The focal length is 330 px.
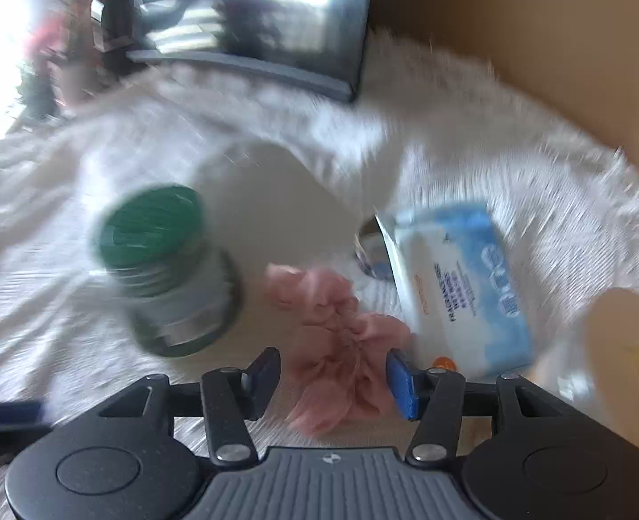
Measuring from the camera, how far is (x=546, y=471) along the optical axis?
0.042 meters

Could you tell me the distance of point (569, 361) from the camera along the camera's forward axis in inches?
3.17

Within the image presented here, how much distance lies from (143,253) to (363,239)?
144 mm

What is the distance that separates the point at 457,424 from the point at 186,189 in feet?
0.544

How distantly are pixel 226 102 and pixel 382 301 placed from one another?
0.301 meters

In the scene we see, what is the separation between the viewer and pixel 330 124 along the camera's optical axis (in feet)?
0.999

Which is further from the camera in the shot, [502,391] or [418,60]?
[418,60]

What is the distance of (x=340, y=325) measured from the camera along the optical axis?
0.180 m

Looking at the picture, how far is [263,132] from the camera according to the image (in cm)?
31.2

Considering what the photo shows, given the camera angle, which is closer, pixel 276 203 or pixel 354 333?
pixel 354 333

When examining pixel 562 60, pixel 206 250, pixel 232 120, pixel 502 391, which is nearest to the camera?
pixel 502 391

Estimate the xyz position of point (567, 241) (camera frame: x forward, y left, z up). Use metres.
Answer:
(0.193, -0.179, 0.016)

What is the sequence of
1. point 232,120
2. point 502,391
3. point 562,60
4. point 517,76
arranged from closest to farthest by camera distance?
point 502,391, point 562,60, point 517,76, point 232,120

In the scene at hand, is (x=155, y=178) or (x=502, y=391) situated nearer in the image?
(x=502, y=391)

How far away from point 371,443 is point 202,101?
397 mm

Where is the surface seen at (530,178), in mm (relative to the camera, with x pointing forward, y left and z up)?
(211, -159, 64)

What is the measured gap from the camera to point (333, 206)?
266 millimetres

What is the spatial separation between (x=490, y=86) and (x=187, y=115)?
296 millimetres

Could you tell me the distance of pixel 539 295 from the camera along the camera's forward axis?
20.1cm

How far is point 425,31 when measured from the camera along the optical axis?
0.274 metres

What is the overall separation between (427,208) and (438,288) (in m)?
0.067

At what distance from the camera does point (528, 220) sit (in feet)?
0.685

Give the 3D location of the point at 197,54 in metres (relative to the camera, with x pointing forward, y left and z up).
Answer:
(0.399, 0.180, 0.303)
